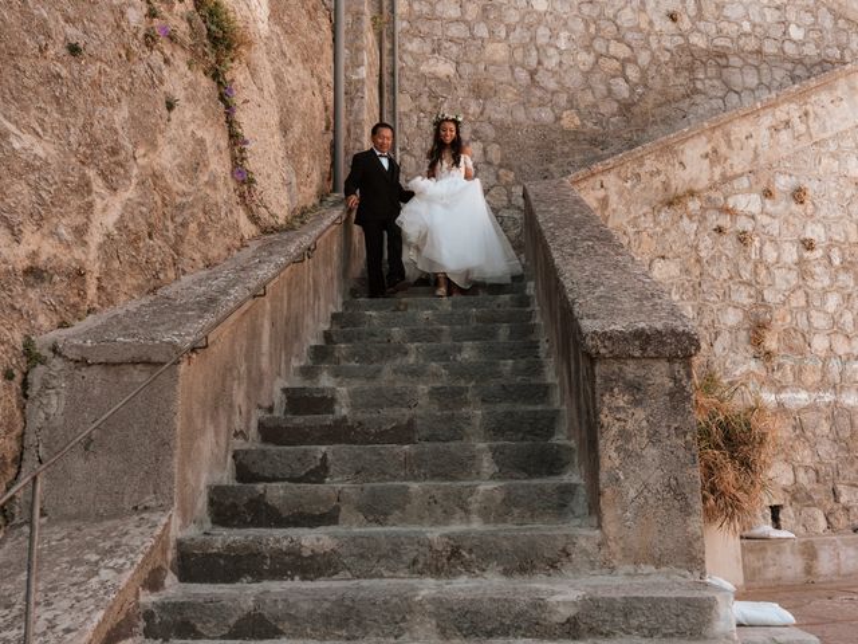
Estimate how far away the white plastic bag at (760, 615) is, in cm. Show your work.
Opposite edges: (733, 614), (792, 614)
Real span ≈ 28.0 cm
Span in the image = 792 - 733 = 59 px
Focal length ≈ 820 px
Depth = focal length · real span / span in the image = 820 · 28.0 / 59 = 389.2 cm
